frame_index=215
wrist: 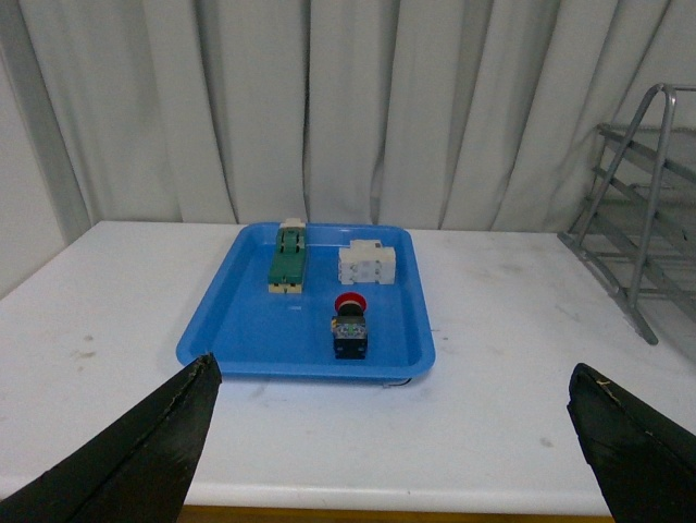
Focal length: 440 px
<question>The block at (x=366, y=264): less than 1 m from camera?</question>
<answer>yes</answer>
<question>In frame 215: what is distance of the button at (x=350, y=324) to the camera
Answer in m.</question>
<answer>~0.471 m</answer>
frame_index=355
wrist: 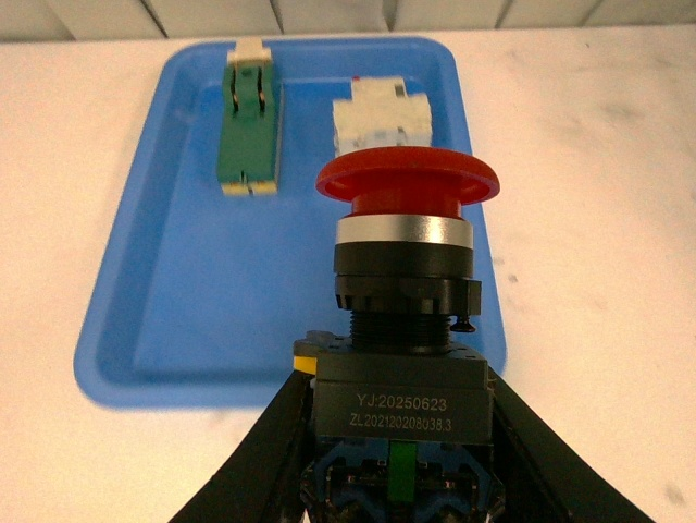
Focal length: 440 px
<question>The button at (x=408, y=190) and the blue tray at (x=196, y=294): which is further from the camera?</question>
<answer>the blue tray</answer>
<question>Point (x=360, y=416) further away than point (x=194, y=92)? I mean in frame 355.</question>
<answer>no</answer>
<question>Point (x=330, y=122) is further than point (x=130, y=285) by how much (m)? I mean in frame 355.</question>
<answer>~0.088 m</answer>
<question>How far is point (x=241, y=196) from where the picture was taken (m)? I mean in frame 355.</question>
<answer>~0.352 m</answer>
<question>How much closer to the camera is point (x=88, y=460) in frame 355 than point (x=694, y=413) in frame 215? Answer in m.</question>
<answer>0.151 m</answer>
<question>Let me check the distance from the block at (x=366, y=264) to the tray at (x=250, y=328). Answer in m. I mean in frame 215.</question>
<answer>~0.174 m</answer>
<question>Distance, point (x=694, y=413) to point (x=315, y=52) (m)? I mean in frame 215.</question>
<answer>~0.588 m</answer>
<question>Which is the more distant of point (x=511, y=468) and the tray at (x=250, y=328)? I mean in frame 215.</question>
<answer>the tray at (x=250, y=328)</answer>
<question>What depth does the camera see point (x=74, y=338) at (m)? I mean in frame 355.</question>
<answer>~0.304 m</answer>
